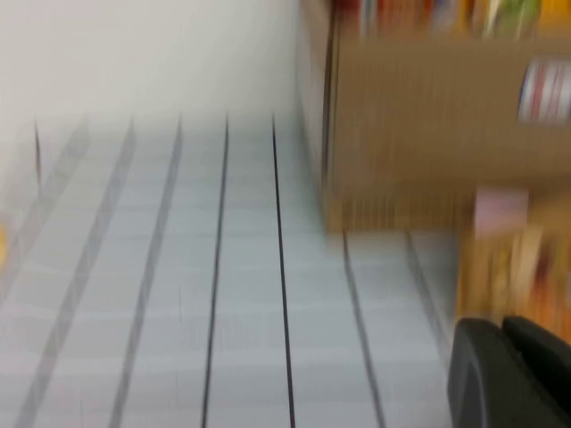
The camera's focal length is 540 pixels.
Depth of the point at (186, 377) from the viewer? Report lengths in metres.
Around 0.320 metres

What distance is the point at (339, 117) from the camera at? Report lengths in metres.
Around 0.349 metres

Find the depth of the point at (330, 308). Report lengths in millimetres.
Around 365 millimetres

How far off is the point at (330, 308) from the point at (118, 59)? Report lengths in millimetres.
Around 350 millimetres

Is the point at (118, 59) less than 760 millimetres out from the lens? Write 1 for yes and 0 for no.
1

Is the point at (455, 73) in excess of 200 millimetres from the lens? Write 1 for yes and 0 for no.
1

